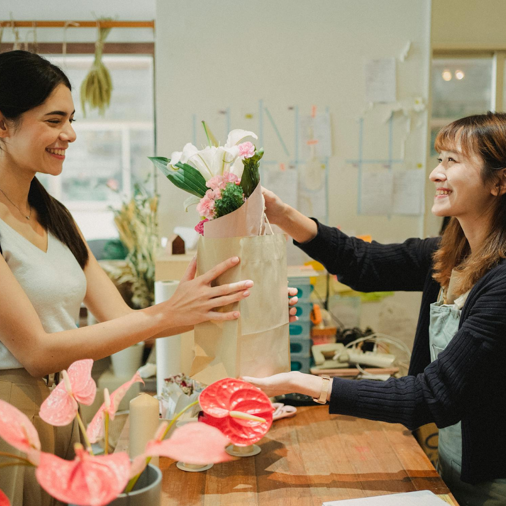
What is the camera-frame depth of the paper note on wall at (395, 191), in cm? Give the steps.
Opposite edges: (360, 191), (423, 191)
Actual size across the line of sight ~ 34.7 cm
Size in pixels = 423 - 360 = 63 px
Focal length ~ 550 px
Distance = focal length * actual size / size in pixels = 550 * 34.7 / 63 = 302.9 cm
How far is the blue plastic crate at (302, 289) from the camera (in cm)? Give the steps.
Opposite edges: (288, 286), (313, 286)
Actual size across the line of sight ~ 10.4 cm
Size in pixels = 313 - 288 = 25 px
Distance = focal length * actual size / size in pixels = 550 * 10.4 / 25 = 228.8 cm
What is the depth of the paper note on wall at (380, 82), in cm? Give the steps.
Opposite edges: (380, 58), (380, 102)
Actual size across the line of sight ~ 23.3 cm
Size in pixels = 102 - 58 = 44 px
Distance = focal length * actual size / size in pixels = 550 * 23.3 / 44 = 291.2 cm
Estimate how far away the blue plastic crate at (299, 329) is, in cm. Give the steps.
Opposite edges: (289, 329), (310, 329)
Actual size across the line of sight ~ 8.8 cm
Size in pixels = 310 - 289 = 21 px
Distance = focal length * actual size / size in pixels = 550 * 8.8 / 21 = 230.5 cm
